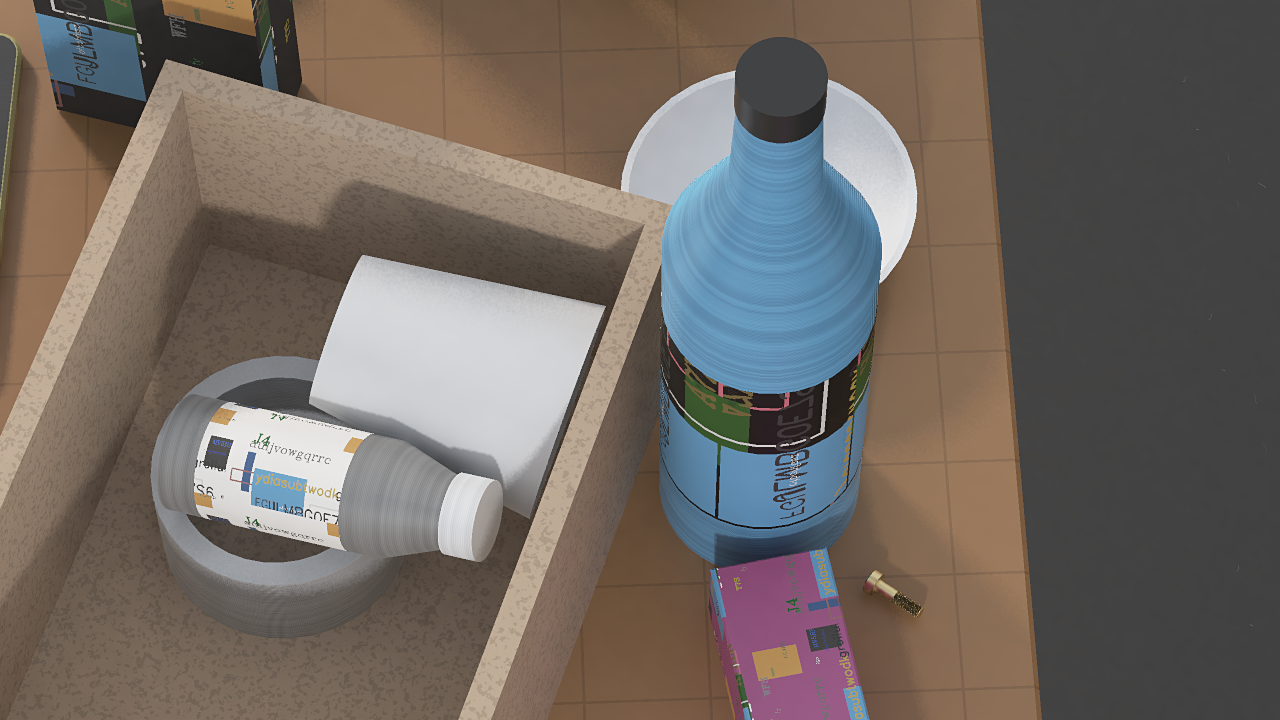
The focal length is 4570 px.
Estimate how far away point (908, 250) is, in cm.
178.7
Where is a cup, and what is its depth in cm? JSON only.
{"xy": [458, 370], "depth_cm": 163.7}
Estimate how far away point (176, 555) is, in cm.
168.6
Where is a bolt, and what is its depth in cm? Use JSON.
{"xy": [890, 593], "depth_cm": 171.1}
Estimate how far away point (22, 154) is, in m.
1.81
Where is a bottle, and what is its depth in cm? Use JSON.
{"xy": [767, 327], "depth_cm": 155.2}
